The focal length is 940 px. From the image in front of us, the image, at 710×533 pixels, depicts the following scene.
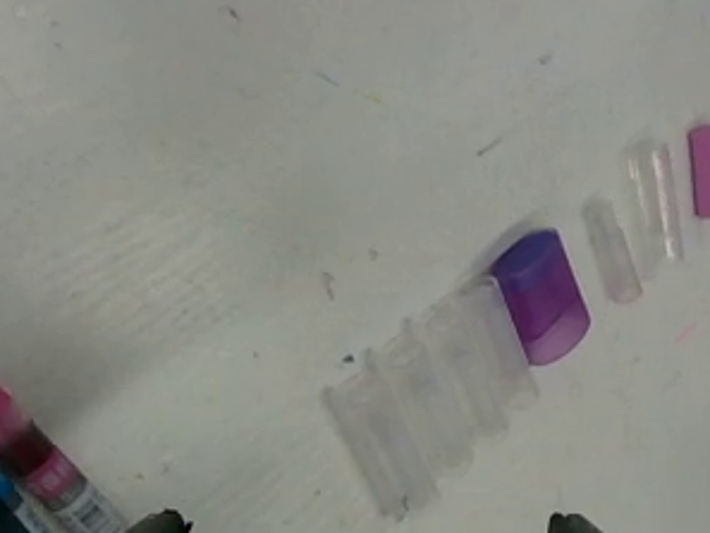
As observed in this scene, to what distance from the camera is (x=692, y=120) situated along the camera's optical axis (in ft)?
1.025

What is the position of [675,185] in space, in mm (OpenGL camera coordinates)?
(107, 27, -309)

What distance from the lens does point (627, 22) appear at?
28.8 cm

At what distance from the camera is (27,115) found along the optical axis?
187 mm

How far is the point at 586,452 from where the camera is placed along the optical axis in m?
0.298

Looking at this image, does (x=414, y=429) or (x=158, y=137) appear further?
(x=414, y=429)

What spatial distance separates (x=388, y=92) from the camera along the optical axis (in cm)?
23.7

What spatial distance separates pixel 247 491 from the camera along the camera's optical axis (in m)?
0.222

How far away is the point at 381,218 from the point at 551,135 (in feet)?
0.216

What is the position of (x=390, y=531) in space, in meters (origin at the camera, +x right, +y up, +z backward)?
(0.010, -0.073, -0.250)

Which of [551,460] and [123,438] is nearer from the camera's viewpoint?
[123,438]

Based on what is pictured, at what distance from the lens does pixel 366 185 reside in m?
0.236

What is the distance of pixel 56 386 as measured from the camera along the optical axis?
193 mm

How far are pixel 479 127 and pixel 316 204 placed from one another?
56 mm

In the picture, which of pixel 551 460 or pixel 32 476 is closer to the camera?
pixel 32 476

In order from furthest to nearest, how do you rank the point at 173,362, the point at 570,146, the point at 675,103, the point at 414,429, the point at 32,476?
the point at 675,103
the point at 570,146
the point at 414,429
the point at 173,362
the point at 32,476

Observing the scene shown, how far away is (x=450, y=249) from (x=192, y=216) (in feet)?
0.250

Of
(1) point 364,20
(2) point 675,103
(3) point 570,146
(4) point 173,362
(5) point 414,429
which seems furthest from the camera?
(2) point 675,103

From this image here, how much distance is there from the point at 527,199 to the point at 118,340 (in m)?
0.126

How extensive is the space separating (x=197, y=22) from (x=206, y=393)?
8.0 centimetres

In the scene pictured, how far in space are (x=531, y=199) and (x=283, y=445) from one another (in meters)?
0.103

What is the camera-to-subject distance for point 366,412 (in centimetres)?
24.1

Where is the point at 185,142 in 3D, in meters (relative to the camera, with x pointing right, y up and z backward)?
(-0.036, 0.026, -0.206)
